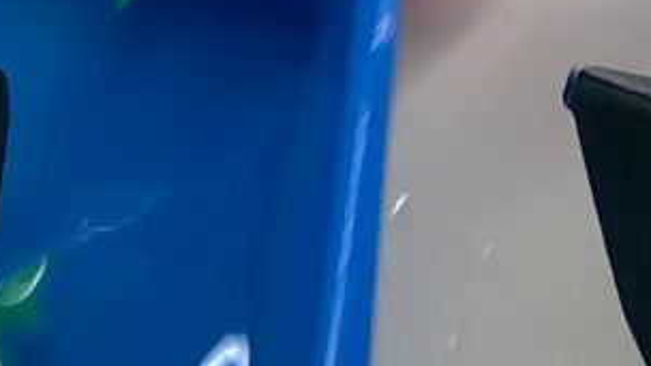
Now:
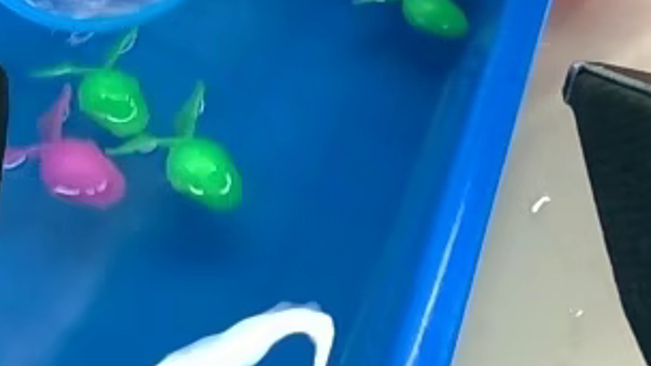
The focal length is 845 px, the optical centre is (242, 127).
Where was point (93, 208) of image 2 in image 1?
out of view
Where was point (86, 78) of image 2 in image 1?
out of view
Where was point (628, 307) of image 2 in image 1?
on the gripper
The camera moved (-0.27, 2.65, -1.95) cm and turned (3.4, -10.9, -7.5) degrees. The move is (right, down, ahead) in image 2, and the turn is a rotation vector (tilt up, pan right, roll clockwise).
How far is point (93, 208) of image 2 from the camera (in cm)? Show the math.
Same point in image 1: out of view, so can't triangulate
Estimated depth ≈ 22.3 cm
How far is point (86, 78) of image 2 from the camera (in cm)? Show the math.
Same point in image 1: out of view, so can't triangulate
Estimated depth ≈ 23.5 cm
